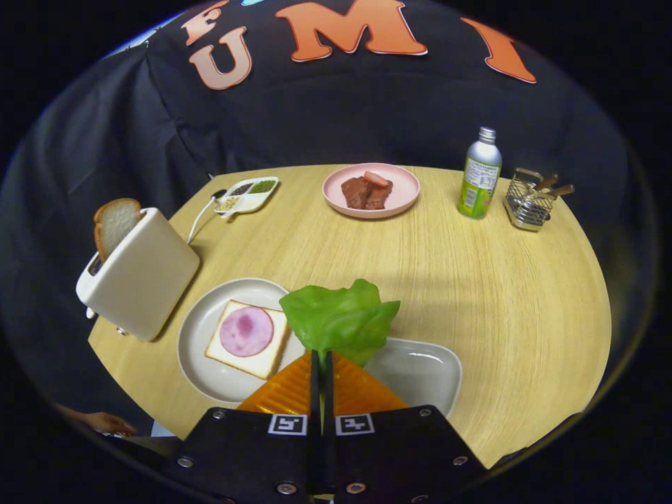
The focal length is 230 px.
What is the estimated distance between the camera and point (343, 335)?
0.14 m

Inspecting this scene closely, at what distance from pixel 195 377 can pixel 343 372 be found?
0.25m

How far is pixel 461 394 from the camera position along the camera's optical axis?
0.17m

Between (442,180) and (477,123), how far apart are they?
0.22 m

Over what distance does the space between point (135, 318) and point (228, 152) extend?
886 mm

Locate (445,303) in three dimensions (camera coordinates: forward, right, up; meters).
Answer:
(0.265, 0.142, -0.074)

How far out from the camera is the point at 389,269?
1.062ft

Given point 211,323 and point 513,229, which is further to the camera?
point 513,229

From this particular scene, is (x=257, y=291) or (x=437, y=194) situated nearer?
(x=257, y=291)

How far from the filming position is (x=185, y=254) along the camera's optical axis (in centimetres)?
35.1

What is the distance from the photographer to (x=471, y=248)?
318mm

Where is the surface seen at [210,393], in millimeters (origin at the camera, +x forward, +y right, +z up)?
(196, -151, -198)

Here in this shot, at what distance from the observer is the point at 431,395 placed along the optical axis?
0.588 feet

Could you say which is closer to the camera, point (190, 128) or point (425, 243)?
point (425, 243)

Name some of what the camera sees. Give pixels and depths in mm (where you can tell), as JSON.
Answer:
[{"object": "wire metal basket", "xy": [526, 206]}, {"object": "cream-white toaster", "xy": [142, 283], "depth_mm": 259}, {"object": "white rounded-rectangle tray", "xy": [421, 372], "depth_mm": 202}, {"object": "round pale wooden table", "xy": [499, 280], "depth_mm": 266}, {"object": "round white plate", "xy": [205, 364], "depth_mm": 243}, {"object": "crinkled green lettuce leaf", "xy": [339, 320]}]

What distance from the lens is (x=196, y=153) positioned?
819 millimetres

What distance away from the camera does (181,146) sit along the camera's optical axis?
0.76 meters

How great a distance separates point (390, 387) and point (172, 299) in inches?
14.66
